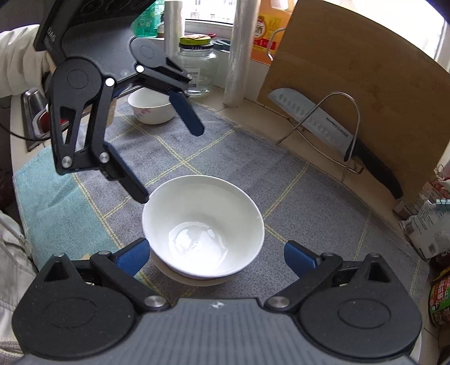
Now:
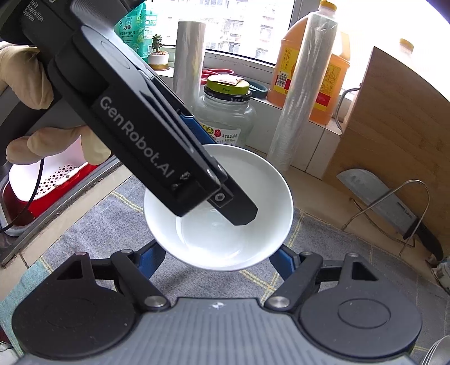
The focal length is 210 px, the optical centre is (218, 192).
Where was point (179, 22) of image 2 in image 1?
[165, 2]
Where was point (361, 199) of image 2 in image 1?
[292, 116]
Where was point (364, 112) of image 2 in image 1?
[289, 44]
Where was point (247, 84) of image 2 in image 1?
[208, 38]
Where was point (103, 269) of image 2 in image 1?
on the gripper
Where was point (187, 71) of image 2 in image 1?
[172, 34]
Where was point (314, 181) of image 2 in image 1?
[270, 113]
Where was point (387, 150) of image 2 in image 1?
[313, 72]
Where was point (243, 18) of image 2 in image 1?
out of view
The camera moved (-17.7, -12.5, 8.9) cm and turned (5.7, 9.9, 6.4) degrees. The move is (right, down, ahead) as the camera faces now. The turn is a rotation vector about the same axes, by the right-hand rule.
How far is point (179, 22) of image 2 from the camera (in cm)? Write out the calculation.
In image 1: (165, 2)
Lens distortion: too large to triangulate
Depth: about 26.9 cm
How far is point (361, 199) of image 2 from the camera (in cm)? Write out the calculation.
In image 1: (292, 116)
Lens distortion: too large to triangulate
Depth: about 28.5 cm
